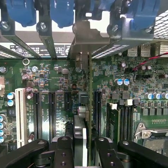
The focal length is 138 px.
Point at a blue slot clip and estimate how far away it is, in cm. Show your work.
Location: (63, 14)
Edge pixels: (50, 14), (73, 14)
Apparent span = 73 - 50 = 23 px
True span ≈ 1.2 cm
Depth = focal length · true span / apparent span = 138 · 1.2 / 23 = 7.2 cm
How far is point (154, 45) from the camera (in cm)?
17.6
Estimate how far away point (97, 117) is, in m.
0.19
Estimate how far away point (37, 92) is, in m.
0.18
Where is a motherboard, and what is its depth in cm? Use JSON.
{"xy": [49, 80], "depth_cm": 18.6}
